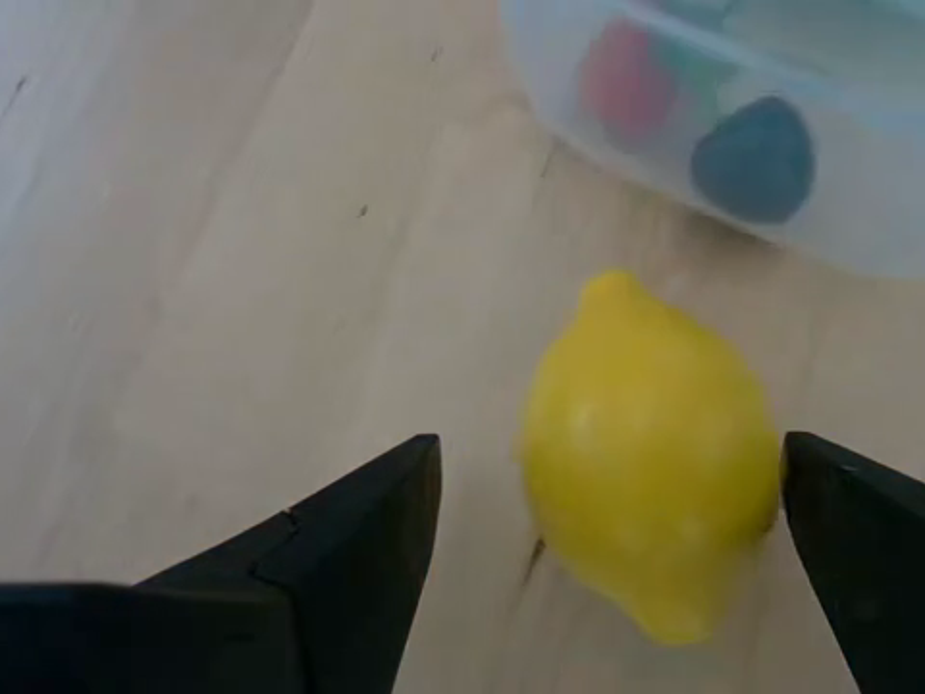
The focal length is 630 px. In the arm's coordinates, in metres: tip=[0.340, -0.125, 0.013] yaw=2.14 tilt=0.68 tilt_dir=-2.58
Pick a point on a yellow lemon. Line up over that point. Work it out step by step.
Yellow lemon: pixel (648, 453)
Spot straight below the gripper: (594, 462)
Error right in the picture ≈ 0.007 m
Error up in the picture ≈ -0.002 m
Picture right, in the arm's axes = (cos(yaw), sin(yaw)) = (cos(2.14), sin(2.14)) = (-0.539, 0.842)
Picture up, in the arm's axes = (-sin(yaw), cos(yaw)) = (-0.842, -0.539)
Move = error right * picture right + error up * picture up = 0.007 * (-0.539, 0.842) + (-0.002) * (-0.842, -0.539) = (-0.002, 0.007) m
Goal = tip + move = (0.340, -0.125) + (-0.002, 0.007) = (0.338, -0.118) m
Length of the move = sqrt((-0.002)^2 + 0.007^2) = 0.007 m
Already lined up (within 0.02 m)? 0.007 < 0.02, so yes
